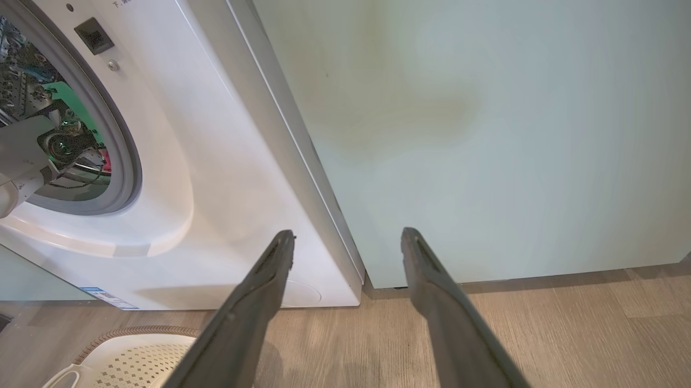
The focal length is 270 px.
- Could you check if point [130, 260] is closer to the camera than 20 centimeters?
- Nope.
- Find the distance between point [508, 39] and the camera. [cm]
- 16.6 centimeters.
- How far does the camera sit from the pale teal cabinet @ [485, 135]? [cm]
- 21.5 centimeters.
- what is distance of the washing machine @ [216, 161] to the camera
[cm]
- 24.6 centimeters.
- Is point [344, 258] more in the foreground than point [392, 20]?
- Nope.
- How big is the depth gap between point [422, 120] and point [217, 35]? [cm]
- 3.6 centimeters.
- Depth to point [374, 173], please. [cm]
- 25.0 centimeters.
